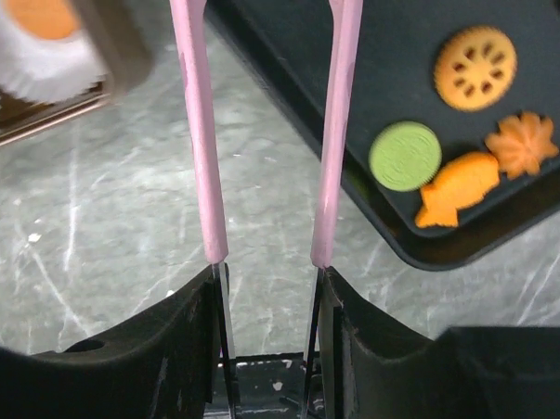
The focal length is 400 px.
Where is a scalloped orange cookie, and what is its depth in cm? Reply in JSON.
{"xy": [476, 60], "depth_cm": 22.7}
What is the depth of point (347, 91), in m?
0.12
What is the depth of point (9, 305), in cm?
31.9
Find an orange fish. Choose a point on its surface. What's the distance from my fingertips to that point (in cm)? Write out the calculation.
Where the fingertips would meet: pixel (273, 271), depth: about 14.9 cm
Orange fish: pixel (468, 176), depth: about 25.0 cm
Ahead = object depth - fingertip depth = 25.0 - 14.9 = 10.1 cm
Right of the fingertips: about 11.7 cm
Down from the fingertips: about -4.6 cm
Total distance = sqrt(ahead^2 + right^2 + down^2) = sqrt(10.1^2 + 11.7^2 + (-4.6)^2) = 16.1 cm
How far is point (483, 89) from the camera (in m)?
0.24
